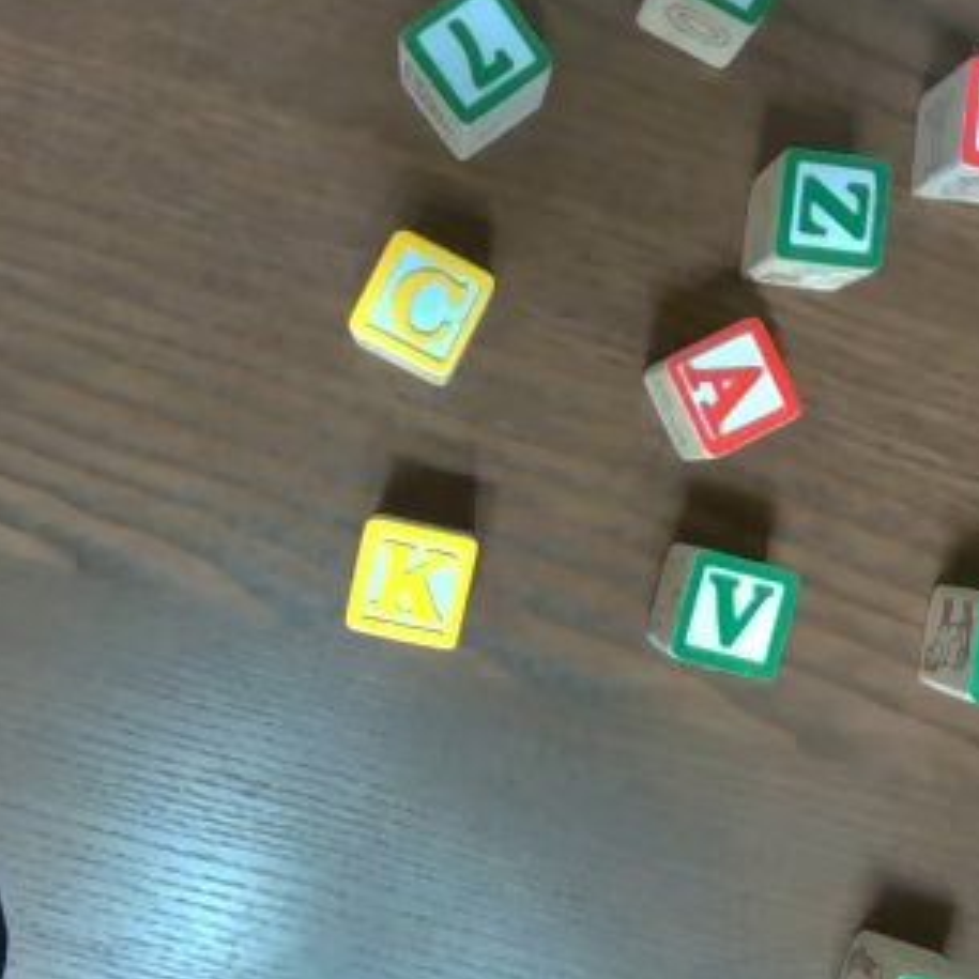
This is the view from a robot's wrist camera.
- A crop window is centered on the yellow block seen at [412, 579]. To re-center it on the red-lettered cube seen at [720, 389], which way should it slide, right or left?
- right
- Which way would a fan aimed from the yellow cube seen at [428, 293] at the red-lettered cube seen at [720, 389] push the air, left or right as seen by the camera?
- right
